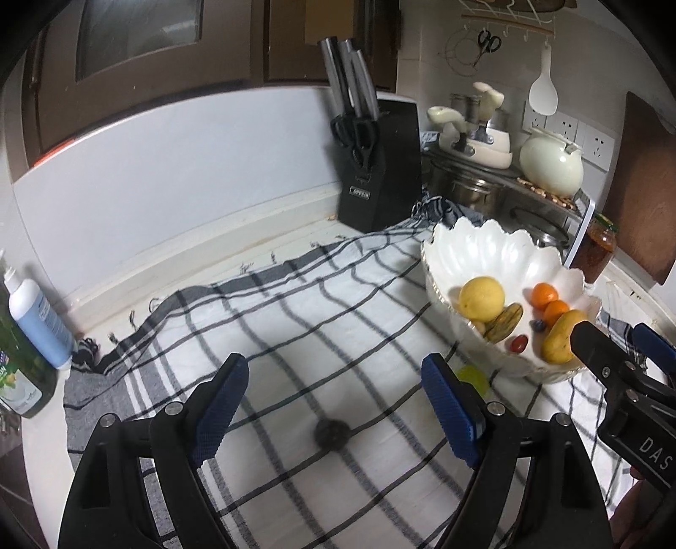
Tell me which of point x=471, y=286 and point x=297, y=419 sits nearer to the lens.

Point x=297, y=419.

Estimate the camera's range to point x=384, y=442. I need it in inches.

About 7.4 inches.

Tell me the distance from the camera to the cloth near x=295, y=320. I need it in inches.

About 11.5 inches.

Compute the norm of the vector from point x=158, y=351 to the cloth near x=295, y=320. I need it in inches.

About 6.7 inches.

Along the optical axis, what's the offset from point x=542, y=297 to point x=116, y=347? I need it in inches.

About -2.1 inches.

